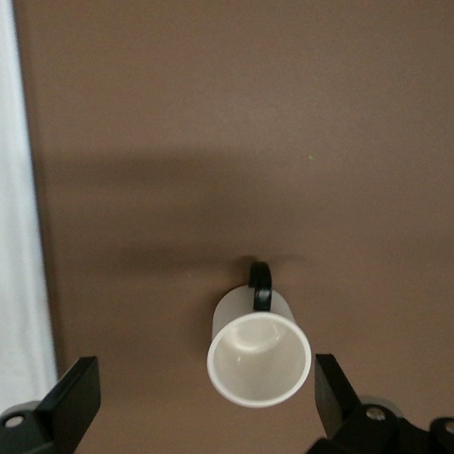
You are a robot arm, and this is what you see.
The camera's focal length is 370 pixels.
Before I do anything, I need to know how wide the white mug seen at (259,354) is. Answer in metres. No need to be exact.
About 0.09 metres
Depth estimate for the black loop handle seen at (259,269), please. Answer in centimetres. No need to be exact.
About 36 centimetres
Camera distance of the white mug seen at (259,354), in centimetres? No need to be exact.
About 42 centimetres
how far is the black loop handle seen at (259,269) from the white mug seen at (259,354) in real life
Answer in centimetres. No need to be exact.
About 12 centimetres
